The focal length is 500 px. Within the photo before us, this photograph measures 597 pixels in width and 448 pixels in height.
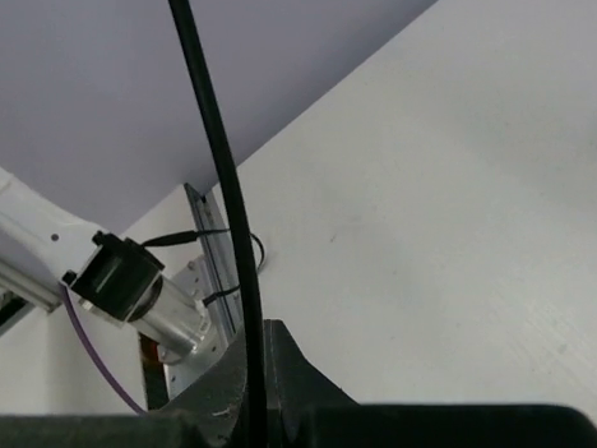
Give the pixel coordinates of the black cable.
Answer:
(223, 155)

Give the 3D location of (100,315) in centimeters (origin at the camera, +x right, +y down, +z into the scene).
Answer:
(-19.9, 9.2, 48.7)

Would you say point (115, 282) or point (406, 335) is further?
point (115, 282)

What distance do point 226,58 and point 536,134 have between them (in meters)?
0.43

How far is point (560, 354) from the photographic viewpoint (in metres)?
0.35

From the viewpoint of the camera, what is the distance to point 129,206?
796mm

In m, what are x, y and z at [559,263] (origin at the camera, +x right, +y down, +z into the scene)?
(0.200, 0.031, 0.395)

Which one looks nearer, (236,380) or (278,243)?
(236,380)

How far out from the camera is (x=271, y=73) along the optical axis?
74.6 centimetres

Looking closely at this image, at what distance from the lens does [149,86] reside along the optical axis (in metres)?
0.70

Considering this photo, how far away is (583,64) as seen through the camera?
50.2cm

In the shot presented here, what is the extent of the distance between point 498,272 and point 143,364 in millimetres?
418

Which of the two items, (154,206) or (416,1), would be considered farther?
(154,206)

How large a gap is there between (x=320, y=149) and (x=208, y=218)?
7.63 inches

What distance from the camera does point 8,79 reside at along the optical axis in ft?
2.10

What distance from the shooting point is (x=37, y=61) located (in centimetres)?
64.0

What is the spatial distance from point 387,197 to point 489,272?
0.499 feet

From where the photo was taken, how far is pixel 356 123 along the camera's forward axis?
0.66 metres
